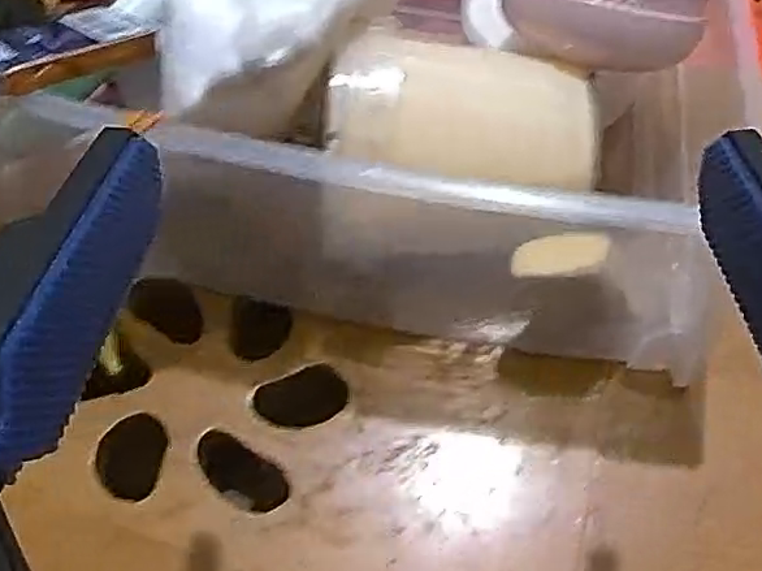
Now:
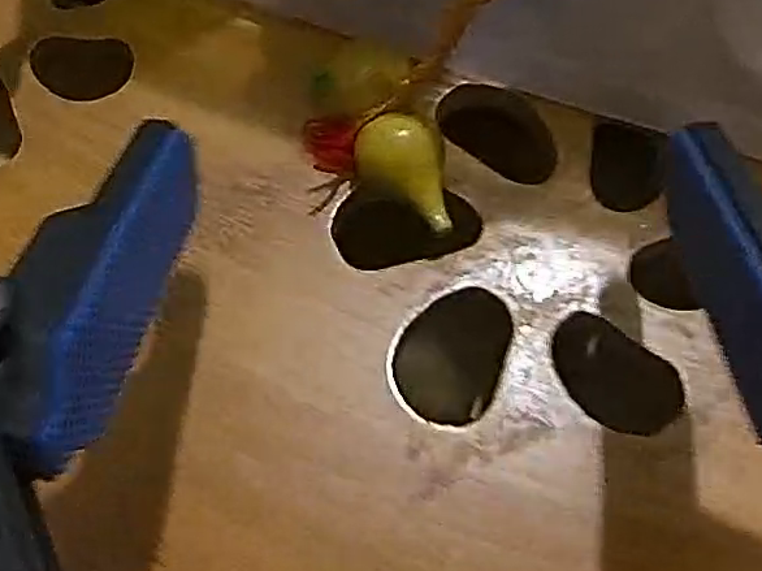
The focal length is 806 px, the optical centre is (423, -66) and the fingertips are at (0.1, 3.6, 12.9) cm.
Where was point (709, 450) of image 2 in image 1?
[308, 525]
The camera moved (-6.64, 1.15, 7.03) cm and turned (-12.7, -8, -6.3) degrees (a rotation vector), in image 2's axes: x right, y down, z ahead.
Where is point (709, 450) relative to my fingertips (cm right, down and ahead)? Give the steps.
Same point in image 1: (308, 525)
Lens distortion: too large to triangulate
Depth by eye ≈ 11.2 cm
Right of the camera ≈ 5.0 cm
Down from the camera ≈ 9.0 cm
Offset = (right, down, depth) - fingertips = (5.0, 9.0, 11.2) - (0.1, 3.6, 12.9) = (4.9, 5.4, -1.7) cm
Between the fingers? no
